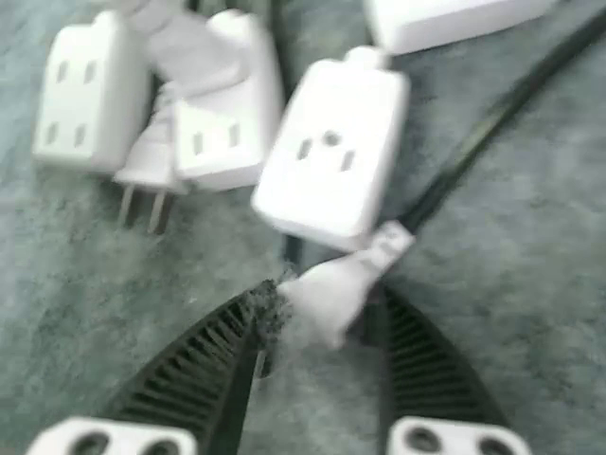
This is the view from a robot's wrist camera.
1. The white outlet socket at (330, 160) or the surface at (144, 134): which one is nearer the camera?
Closer: the white outlet socket at (330, 160)
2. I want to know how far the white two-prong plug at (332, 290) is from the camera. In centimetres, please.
12.4 centimetres or so.
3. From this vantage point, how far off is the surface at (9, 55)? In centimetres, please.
17.9 centimetres or so.
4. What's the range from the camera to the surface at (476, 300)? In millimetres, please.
The camera is 121 millimetres from the surface at (476, 300).
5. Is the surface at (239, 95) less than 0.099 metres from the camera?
No
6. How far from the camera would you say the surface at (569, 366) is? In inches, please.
4.4 inches from the camera.
